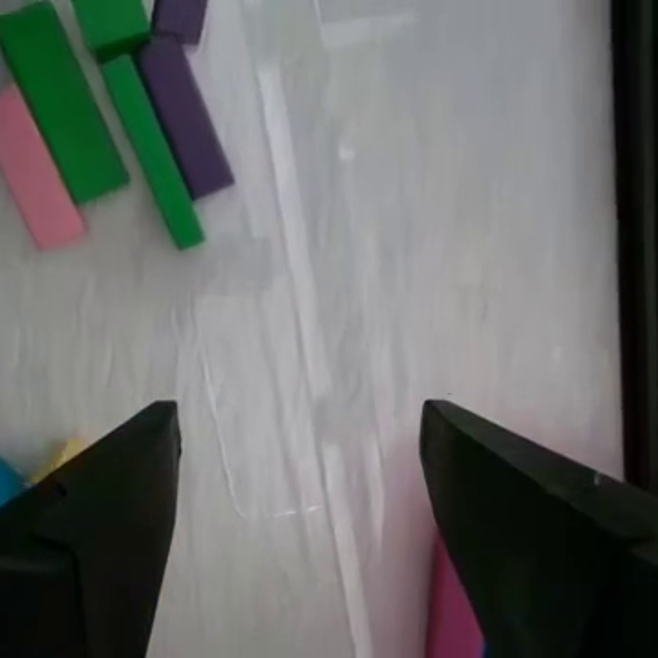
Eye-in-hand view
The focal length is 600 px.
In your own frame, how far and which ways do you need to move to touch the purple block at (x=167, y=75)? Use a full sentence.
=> For the tool tip to get to the purple block at (x=167, y=75), move it 4.8 cm left, 7.0 cm up and 21.0 cm forward.
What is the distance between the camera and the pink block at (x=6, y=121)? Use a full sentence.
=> The pink block at (x=6, y=121) is at a depth of 27.8 cm.
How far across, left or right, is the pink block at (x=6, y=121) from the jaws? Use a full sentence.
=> The side offset from the fingertips to the pink block at (x=6, y=121) works out to 12.3 cm left.
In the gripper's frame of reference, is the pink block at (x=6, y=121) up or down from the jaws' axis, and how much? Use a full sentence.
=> From the hand camera's perspective, the pink block at (x=6, y=121) is offset from the gripper centerline by 5.0 cm up.
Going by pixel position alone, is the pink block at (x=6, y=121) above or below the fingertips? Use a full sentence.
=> The pink block at (x=6, y=121) appears above the fingertips in the image.
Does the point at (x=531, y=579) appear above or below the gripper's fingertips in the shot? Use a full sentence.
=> The point at (x=531, y=579) appears below the gripper's fingertips in the shot.
